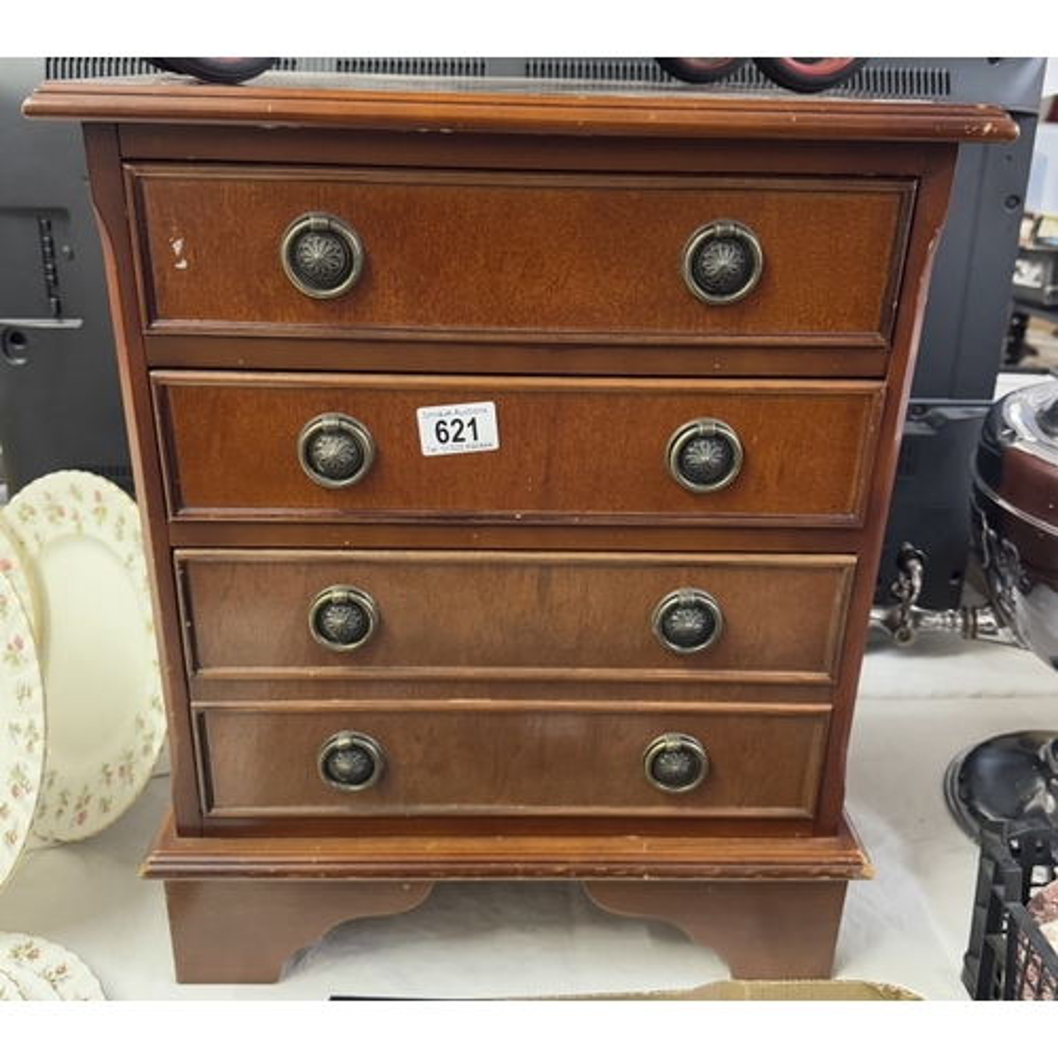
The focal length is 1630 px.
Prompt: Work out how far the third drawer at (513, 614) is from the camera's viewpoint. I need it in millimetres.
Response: ~935 mm

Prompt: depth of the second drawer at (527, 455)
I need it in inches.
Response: ~35.3 in

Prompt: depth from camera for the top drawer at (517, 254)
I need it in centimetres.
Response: ~85.7 cm

